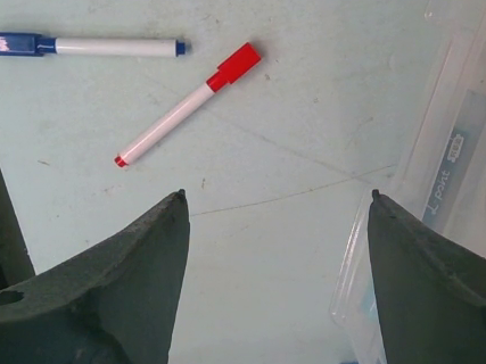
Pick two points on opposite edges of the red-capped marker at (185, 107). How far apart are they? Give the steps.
Real size ~ 10.5 cm
Opposite edges: (117, 164), (255, 50)
Size in pixels = sqrt((255 - 117)**2 + (164 - 50)**2) = 179 px
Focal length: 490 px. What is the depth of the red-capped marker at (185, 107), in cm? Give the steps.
Depth = focal length * real size / size in pixels = 490 * 10.5 / 179 = 28.7 cm
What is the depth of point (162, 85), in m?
0.29
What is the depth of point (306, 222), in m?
0.32
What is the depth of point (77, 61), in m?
0.28
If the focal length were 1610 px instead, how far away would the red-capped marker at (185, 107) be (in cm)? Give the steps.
Depth = focal length * real size / size in pixels = 1610 * 10.5 / 179 = 94.4 cm
